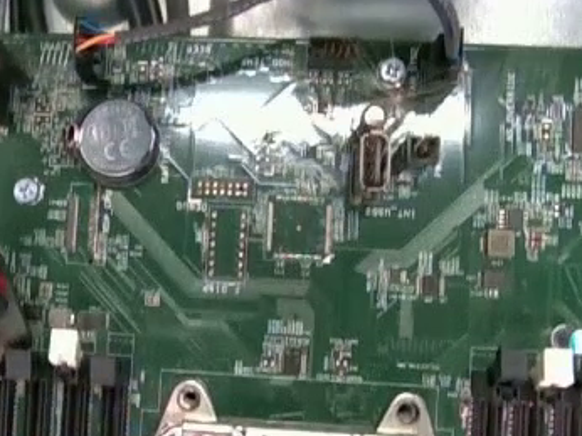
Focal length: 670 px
**How far does the camera sit from the spot at pixel (419, 44)? A rough figure will do. Use a full sentence.**
The spot at pixel (419, 44) is at a depth of 186 millimetres.

**Looking at this photo, what's the depth of the spot at pixel (253, 128)? A rough figure will do. Use a full sentence.**
The camera is separated from the spot at pixel (253, 128) by 180 millimetres.

**What's the distance from my viewpoint to the spot at pixel (446, 347)? A rough figure will do. Use a full sentence.**
The camera is separated from the spot at pixel (446, 347) by 174 millimetres.

**What depth does the camera see the spot at pixel (428, 239) at? A rough figure will do. Use a full sentence.**
The range from the camera to the spot at pixel (428, 239) is 178 millimetres.

**What's the depth to the spot at pixel (152, 401)? A rough figure will do. Tell me briefly.**
The spot at pixel (152, 401) sits 167 millimetres from the camera.

**Distance between the spot at pixel (446, 347) and the spot at pixel (253, 128) please
A rough figure will do. Use a full sentence.**
The spot at pixel (446, 347) and the spot at pixel (253, 128) sit about 75 millimetres from each other.

**Could you estimate how far the spot at pixel (52, 125) is from the camera? A rough figure will do. Use a full sentence.**
The camera is separated from the spot at pixel (52, 125) by 178 millimetres.

